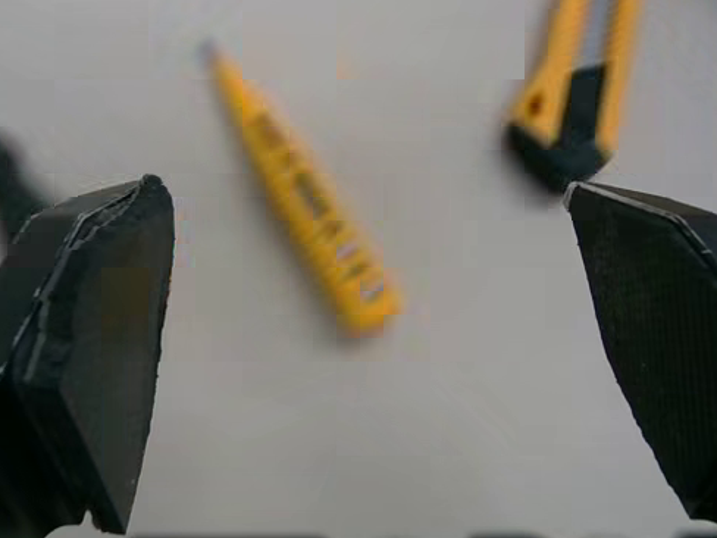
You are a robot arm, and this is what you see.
> Where along the depth axis is the surface at [539, 193], counting from the camera? Give it in millimetres.
About 200 mm
> Could you check if the surface at [47, 232] is closer to the camera than 30 mm?
No
> distance camera the surface at [109, 510]
Give it in millimetres.
About 65 mm
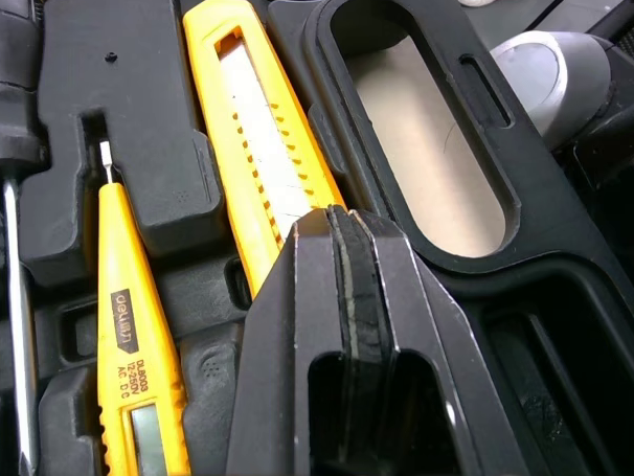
> Where along the depth axis is the surface at [246, 193], counting from the camera? Give it in millimetres.
About 103 mm
> Could you check if the surface at [145, 319] is closer to the camera than 110 mm?
Yes
> distance camera the surface at [210, 3]
Give it in millimetres.
About 132 mm
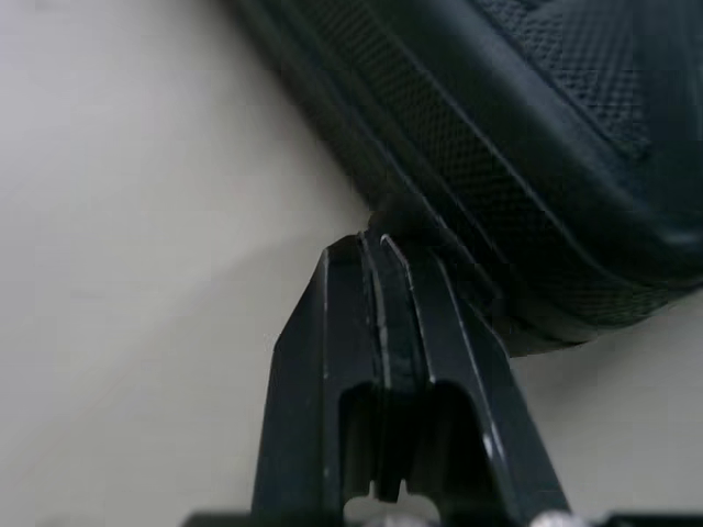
> Where along the depth axis is the surface at [327, 48], counting from the camera? Give it in millimetres.
About 86 mm
> Could you check if the surface at [332, 40] is closer to the camera than 100 mm?
Yes
> distance camera the surface at [437, 78]
Give it in millimetres.
About 67 mm
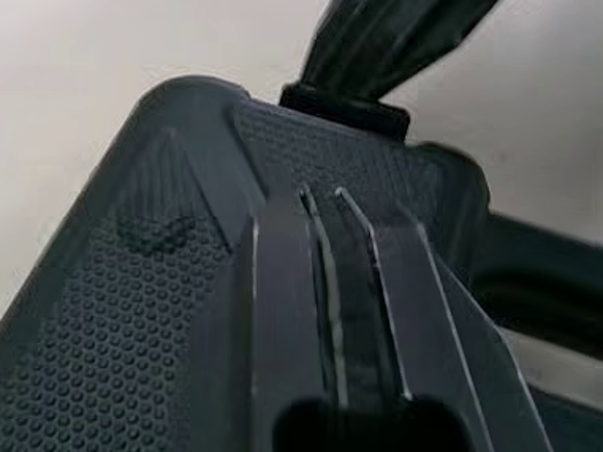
> Where along the depth axis is the surface at [255, 128], counting from the camera? Give it in millimetres.
About 128 mm
> Could you check if the surface at [439, 296] is closer to the camera than 100 mm?
Yes
> distance camera the surface at [445, 301]
Give it in millimetres.
About 66 mm
